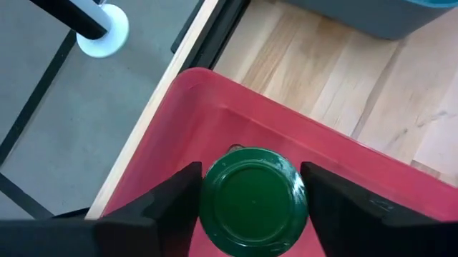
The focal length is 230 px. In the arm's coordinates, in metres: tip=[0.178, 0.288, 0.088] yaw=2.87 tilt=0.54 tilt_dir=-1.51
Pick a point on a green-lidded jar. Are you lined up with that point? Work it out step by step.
Green-lidded jar: at (252, 200)
Going straight down, the gripper lands at: (252, 171)
Error right in the image ≈ 0.002 m
Error up in the image ≈ -0.011 m
Image right, in the arm's axes = (cos(yaw), sin(yaw)) = (cos(2.87), sin(2.87)) = (-0.963, 0.268)
Image up, in the arm's axes = (-sin(yaw), cos(yaw)) = (-0.268, -0.963)
Move = error right · image right + error up · image up = 0.002 · (-0.963, 0.268) + (-0.011) · (-0.268, -0.963) = (0.001, 0.011) m
Goal = tip + move = (0.178, 0.288) + (0.001, 0.011) = (0.179, 0.299) m
Distance to move = √(0.001² + 0.011²) = 0.011 m
Lined up (within 0.02 m)? 0.011 < 0.02, so yes
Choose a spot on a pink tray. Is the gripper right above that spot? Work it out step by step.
Pink tray: at (236, 122)
Going straight down, the gripper lands at: (252, 171)
Error right in the image ≈ -0.023 m
Error up in the image ≈ 0.042 m
Image right, in the arm's axes = (cos(yaw), sin(yaw)) = (cos(2.87), sin(2.87)) = (-0.963, 0.268)
Image up, in the arm's axes = (-sin(yaw), cos(yaw)) = (-0.268, -0.963)
Move = error right · image right + error up · image up = -0.023 · (-0.963, 0.268) + 0.042 · (-0.268, -0.963) = (0.011, -0.047) m
Goal = tip + move = (0.178, 0.288) + (0.011, -0.047) = (0.189, 0.241) m
Distance to move = √(0.011² + (-0.047)²) = 0.048 m
Lined up (within 0.02 m)? 0.048 ≥ 0.02, so no
